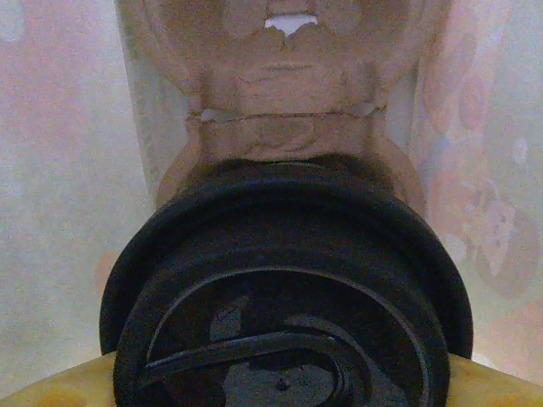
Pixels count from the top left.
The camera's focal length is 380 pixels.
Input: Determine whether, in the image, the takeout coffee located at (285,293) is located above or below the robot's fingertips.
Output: above
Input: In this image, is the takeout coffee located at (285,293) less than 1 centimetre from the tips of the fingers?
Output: no
